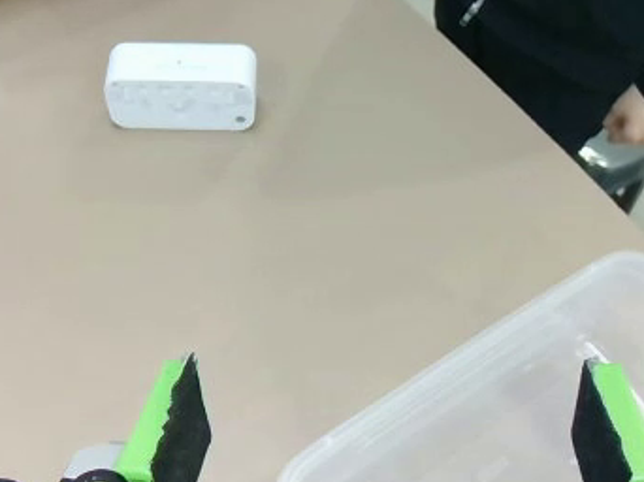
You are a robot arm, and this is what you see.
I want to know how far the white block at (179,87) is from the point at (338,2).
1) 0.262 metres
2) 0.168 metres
1
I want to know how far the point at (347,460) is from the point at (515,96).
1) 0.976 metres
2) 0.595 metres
2
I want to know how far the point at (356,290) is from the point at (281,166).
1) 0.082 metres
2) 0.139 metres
2
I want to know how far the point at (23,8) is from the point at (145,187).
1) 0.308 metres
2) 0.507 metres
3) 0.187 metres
1
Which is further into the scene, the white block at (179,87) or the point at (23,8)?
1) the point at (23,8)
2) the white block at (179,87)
1
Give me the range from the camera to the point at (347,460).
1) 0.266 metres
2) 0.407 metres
2
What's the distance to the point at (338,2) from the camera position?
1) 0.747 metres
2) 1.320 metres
1
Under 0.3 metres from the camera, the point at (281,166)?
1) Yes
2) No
2
